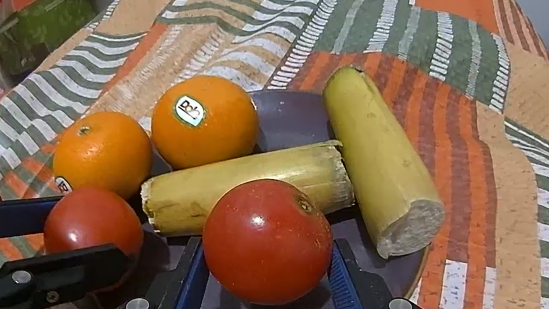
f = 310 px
Teleop here, how wide is the tomato located at [267, 241] so I can set the jaws?
Options: 4.5 centimeters | 19.8 centimeters | 9.5 centimeters | 2.2 centimeters
Answer: 4.5 centimeters
the patchwork blanket located at [506, 159] vs the tomato located at [267, 241], which is further away
Options: the patchwork blanket | the tomato
Answer: the patchwork blanket
How far away does the green box located at [35, 31] sit from the point where this was shot?
Options: 54.5 centimeters | 98.2 centimeters | 30.3 centimeters | 177.0 centimeters
Answer: 98.2 centimeters
How far would I have to move to get from the patchwork blanket located at [506, 159] to the green box located at [35, 31] in a straight line?
Options: 154.9 centimeters | 90.3 centimeters | 52.6 centimeters
Answer: 154.9 centimeters
